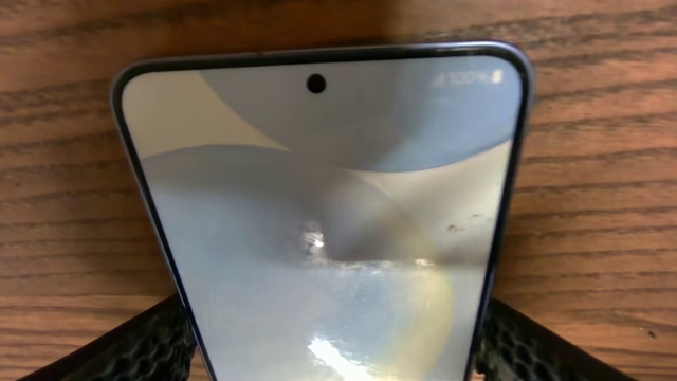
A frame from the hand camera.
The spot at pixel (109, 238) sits 8.5 centimetres from the camera.
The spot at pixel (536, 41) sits 6.4 centimetres from the camera.
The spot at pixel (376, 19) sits 6.2 centimetres from the camera.
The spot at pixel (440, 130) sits 6.6 centimetres from the camera.
